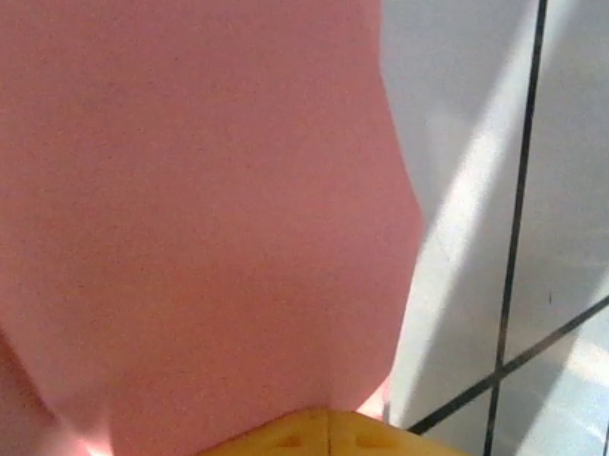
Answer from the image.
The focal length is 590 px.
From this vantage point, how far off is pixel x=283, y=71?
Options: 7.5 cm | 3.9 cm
7.5 cm
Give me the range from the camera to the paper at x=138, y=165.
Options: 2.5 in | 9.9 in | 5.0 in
2.5 in
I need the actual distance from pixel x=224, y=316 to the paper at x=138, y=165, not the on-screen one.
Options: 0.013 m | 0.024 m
0.024 m
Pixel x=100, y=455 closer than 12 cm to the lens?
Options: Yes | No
Yes
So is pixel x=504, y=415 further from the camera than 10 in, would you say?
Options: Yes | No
No
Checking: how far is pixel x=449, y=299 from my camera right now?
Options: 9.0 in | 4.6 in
4.6 in
